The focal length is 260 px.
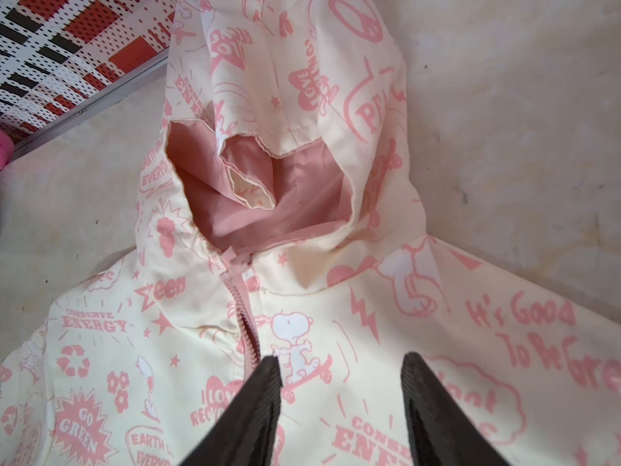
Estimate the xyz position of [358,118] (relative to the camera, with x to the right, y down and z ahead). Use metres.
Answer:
(0.023, -0.050, 0.120)

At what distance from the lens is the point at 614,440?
0.277 ft

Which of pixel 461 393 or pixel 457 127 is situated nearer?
pixel 461 393

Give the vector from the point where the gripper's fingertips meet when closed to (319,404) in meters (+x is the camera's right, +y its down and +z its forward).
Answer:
(-0.005, 0.039, 0.050)

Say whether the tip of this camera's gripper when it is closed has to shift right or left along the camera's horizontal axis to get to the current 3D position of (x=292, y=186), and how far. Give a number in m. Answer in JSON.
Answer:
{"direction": "left", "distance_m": 0.023}

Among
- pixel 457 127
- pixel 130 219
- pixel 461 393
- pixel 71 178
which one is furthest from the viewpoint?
pixel 71 178

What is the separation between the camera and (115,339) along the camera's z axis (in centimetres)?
24.4

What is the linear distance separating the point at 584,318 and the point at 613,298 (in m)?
0.018

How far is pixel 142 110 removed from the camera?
30.5 cm

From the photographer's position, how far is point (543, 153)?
4.70 inches

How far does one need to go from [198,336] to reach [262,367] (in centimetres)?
13.2

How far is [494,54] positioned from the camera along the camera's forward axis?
0.445 feet

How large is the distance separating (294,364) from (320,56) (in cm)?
15.5

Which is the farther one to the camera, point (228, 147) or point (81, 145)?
point (81, 145)

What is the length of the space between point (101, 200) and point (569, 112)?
415 millimetres

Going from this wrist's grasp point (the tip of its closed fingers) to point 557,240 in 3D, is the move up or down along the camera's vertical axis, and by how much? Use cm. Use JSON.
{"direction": "up", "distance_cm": 4.6}

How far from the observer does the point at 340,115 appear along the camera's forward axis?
0.397ft

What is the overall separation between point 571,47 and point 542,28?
0.71 inches

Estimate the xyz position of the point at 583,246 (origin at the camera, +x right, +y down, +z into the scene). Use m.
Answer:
(0.126, 0.006, 0.108)

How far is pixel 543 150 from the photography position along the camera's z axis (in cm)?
11.9

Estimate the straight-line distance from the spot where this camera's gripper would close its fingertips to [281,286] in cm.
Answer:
6.6

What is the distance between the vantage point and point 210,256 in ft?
0.604

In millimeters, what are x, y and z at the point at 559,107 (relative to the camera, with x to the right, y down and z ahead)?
(126, -59, 118)

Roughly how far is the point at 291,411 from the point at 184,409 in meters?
0.096

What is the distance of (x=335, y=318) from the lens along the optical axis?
139 mm

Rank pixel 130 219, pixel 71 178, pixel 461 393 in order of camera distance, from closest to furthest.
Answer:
pixel 461 393, pixel 130 219, pixel 71 178

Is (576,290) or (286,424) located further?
(286,424)
